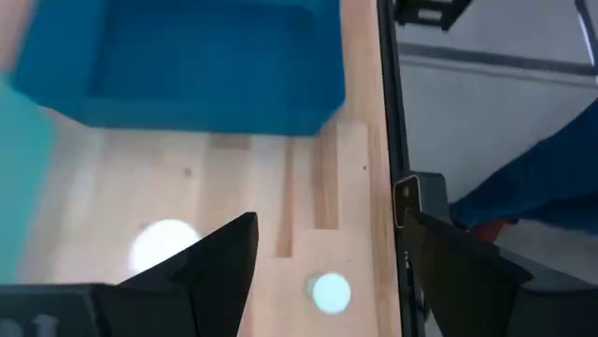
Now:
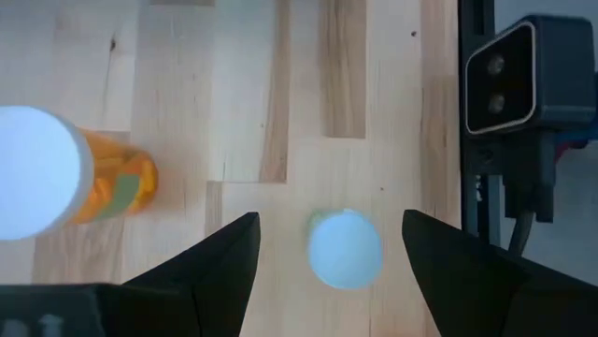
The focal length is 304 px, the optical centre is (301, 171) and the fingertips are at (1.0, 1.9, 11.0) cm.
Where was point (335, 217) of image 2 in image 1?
[323, 277]
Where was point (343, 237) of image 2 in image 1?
[330, 286]
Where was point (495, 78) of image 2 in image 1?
[406, 198]
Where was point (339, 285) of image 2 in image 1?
[331, 308]
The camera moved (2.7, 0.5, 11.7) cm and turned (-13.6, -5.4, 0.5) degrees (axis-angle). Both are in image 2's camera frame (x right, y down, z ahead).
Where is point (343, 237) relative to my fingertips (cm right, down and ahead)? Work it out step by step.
Same point in image 1: (330, 286)
Lens distortion: small
Without the rotation = (330, 286) rotated by (13.6, 5.4, -0.5) degrees = (358, 210)
Parallax in y = 210 - 237 = -27 px
Pixels from centre = 210 - 171 = 39 px
Depth = (focal length * move down - pixels from centre * move ahead) / parallax = (304 * 0.5 - 39 * 11.7) / (-27) = (152 - 456.3) / (-27) = -304.3 / (-27) = 11.3 cm
Right of the camera = (x - centre x) * depth / focal length = (343 - 301) * 11.3 / 304 = 1.6 cm
Down from the camera = (y - centre y) * depth / focal length = (237 - 171) * 11.3 / 304 = 2.5 cm
Offset = (right, down, depth) - fingertips = (1.6, 2.5, 11.3) - (1.0, 1.9, 11.0) = (0.6, 0.6, 0.3) cm
Would the fingertips close on that exact spot? yes
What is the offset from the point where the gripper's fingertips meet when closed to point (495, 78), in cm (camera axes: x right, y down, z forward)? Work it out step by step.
Same point in image 1: (406, 198)
Lens distortion: small
Without the rotation = (406, 198) rotated by (13.6, 5.4, -0.5) degrees = (440, 124)
Parallax in x = 440 - 495 = -55 px
Pixels from centre = 440 - 301 = 139 px
Depth = (focal length * move right - pixels from centre * move ahead) / parallax = (304 * 2.7 - 139 * 11.7) / (-55) = (820.8 - 1626.3) / (-55) = -805.5 / (-55) = 14.6 cm
Right of the camera ≈ 9.4 cm
Down from the camera ≈ -4.6 cm
Offset = (right, down, depth) - fingertips = (9.4, -4.6, 14.6) - (1.0, 1.9, 11.0) = (8.4, -6.5, 3.6) cm
Would the fingertips close on that exact spot? no
